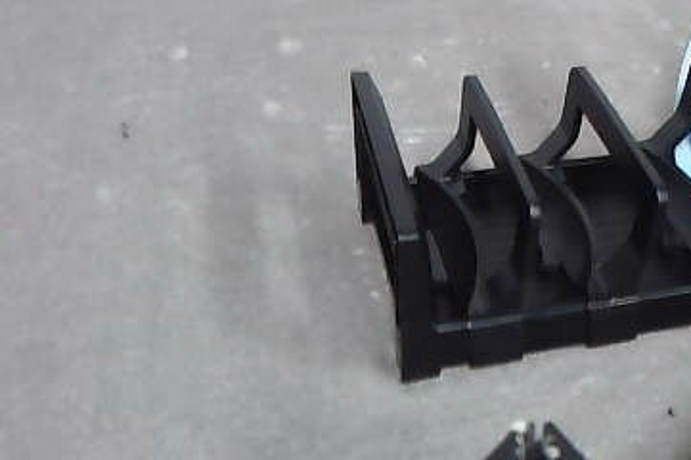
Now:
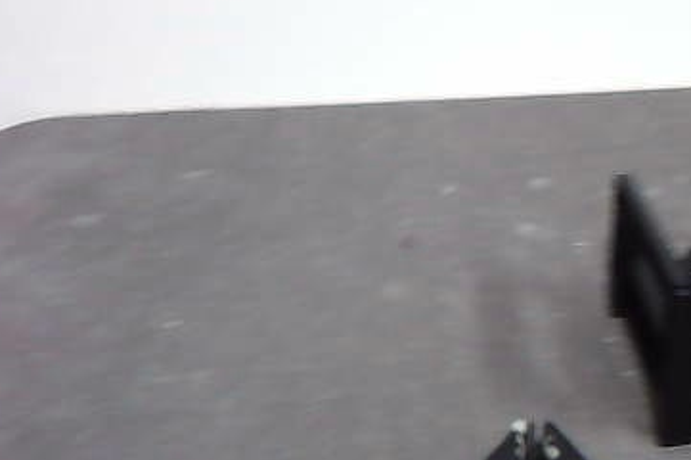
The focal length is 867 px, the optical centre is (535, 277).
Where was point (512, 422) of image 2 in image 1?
[241, 363]
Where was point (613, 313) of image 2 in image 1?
[364, 219]
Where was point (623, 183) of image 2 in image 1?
[359, 82]
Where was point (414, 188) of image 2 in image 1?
[137, 52]
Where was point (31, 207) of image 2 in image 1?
out of view
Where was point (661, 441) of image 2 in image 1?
[403, 377]
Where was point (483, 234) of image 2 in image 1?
[220, 116]
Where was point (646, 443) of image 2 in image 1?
[388, 380]
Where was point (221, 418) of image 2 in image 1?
out of view
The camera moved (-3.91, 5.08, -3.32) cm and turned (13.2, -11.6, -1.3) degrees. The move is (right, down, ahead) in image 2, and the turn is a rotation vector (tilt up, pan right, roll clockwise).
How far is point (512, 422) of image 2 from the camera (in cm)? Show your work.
In image 1: (241, 363)
Lens distortion: small
With the camera's turn undone = (241, 363) rotated by (-13.2, 11.6, 1.3) degrees = (414, 560)
Disparity in y = 560 - 422 = 138 px
Pixels from centre = 560 - 277 = 283 px
Depth = (focal length * move down - pixels from centre * move ahead) / disparity = (867 * 5.08 - 283 * (-3.32)) / 138 = (4404.36 - (-939.56)) / 138 = 5343.92 / 138 = 38.7 cm
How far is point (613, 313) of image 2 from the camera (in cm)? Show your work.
In image 1: (364, 219)
Lens distortion: small
With the camera's turn undone = (364, 219) rotated by (-13.2, 11.6, 1.3) degrees = (541, 418)
Disparity in y = 418 - 313 = 105 px
Pixels from centre = 418 - 277 = 141 px
Depth = (focal length * move down - pixels from centre * move ahead) / disparity = (867 * 5.08 - 141 * (-3.32)) / 105 = (4404.36 - (-468.12)) / 105 = 4872.48 / 105 = 46.4 cm
